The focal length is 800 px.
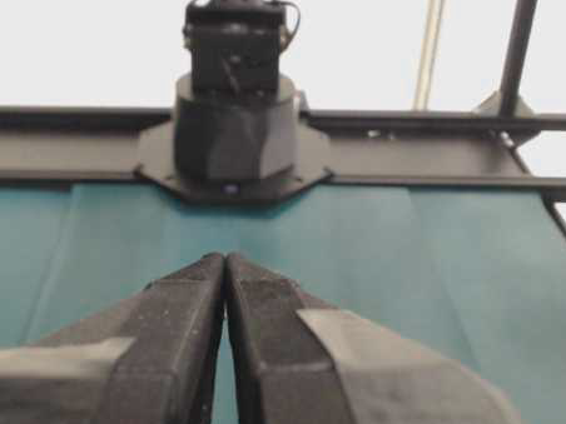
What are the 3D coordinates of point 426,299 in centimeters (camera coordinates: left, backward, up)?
(-11.2, -62.5, -6.8)

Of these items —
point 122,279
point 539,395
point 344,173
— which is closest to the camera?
point 539,395

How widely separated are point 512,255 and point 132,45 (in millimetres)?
771

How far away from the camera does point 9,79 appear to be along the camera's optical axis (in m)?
1.304

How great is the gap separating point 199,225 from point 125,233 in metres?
0.067

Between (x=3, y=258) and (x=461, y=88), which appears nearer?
(x=3, y=258)

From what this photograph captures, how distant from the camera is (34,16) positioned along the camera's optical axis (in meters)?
1.243

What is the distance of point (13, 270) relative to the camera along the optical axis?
0.653 meters

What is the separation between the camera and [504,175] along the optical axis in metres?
0.819

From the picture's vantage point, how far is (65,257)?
2.195 feet

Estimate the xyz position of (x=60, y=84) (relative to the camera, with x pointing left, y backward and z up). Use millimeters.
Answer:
(366, -1302, 211)

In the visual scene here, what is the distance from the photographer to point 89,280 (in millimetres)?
638

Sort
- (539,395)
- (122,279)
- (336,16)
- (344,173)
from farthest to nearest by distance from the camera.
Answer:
(336,16) → (344,173) → (122,279) → (539,395)

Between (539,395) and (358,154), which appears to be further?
(358,154)

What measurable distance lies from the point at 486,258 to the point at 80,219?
0.364 metres

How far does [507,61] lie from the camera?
917 mm

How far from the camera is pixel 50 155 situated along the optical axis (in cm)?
83.7

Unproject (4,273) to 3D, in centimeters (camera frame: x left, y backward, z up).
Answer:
(23.1, -64.9, -5.1)

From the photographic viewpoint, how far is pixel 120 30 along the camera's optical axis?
1.246m

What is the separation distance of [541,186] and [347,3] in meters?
0.581

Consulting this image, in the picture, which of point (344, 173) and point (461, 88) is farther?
point (461, 88)

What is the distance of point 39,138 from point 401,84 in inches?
26.31

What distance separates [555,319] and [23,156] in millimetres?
550
